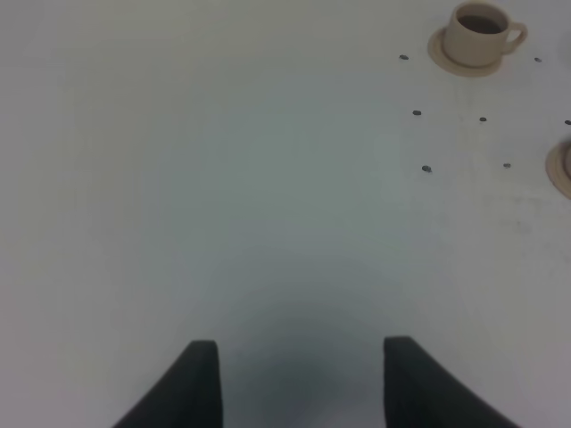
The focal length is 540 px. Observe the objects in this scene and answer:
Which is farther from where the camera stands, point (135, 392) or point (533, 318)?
point (533, 318)

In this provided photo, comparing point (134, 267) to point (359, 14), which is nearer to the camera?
point (134, 267)

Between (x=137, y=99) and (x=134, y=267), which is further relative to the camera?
(x=137, y=99)

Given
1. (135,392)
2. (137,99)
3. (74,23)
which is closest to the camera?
(135,392)

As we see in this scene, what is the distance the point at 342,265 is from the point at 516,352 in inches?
4.72

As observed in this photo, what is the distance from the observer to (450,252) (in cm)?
37.8

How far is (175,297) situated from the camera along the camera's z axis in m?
0.352

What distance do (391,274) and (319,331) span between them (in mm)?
64

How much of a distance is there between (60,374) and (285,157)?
214mm

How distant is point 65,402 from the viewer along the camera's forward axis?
0.314m

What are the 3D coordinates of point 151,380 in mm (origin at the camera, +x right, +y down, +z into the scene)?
(-79, 100, 322)

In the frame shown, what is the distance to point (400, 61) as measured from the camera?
483mm

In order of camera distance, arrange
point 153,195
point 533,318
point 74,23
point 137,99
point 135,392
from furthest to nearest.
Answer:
point 74,23
point 137,99
point 153,195
point 533,318
point 135,392

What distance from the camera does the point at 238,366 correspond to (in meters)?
0.328

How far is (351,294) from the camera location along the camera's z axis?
0.357 meters

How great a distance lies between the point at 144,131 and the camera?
0.430 m

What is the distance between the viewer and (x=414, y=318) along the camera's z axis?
1.147ft

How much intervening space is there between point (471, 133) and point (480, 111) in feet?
0.086

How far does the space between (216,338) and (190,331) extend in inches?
0.67

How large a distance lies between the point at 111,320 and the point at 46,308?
42 mm

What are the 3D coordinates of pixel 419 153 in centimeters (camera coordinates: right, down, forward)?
(10.6, -4.5, 42.6)

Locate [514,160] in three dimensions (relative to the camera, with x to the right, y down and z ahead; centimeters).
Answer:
(17.9, -4.0, 42.5)

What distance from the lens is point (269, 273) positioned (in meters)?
0.364
